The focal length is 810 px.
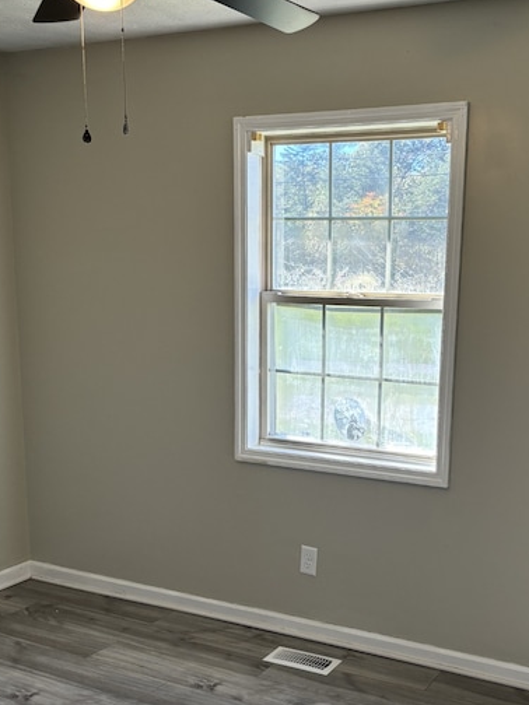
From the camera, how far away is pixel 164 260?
3706 mm

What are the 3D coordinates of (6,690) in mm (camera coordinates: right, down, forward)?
(-974, 1276, 3032)

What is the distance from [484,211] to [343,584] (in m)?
1.62

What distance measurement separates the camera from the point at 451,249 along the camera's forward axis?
10.0ft

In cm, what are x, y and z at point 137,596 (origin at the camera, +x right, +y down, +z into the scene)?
(-62, 119, 390)

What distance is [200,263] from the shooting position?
11.9 feet

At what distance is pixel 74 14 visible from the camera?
2.51 meters

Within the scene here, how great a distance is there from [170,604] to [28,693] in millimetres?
911

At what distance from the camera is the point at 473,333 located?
9.95 feet

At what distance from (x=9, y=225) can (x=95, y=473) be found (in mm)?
1271

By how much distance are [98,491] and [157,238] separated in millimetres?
1264

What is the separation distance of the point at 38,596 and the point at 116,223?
1835mm

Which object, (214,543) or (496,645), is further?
(214,543)

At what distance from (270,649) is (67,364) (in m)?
1.69

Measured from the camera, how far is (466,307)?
3.04 m

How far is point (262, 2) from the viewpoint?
2291mm

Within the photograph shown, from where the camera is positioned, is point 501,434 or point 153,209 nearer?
point 501,434

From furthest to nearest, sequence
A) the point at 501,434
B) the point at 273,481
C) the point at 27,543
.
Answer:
1. the point at 27,543
2. the point at 273,481
3. the point at 501,434

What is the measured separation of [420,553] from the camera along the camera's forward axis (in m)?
3.18

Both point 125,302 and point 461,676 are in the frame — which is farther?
point 125,302

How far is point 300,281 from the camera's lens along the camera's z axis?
11.5ft

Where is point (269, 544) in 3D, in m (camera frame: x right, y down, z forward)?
(0.02, 0.85, 3.54)

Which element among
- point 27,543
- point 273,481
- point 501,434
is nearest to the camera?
point 501,434
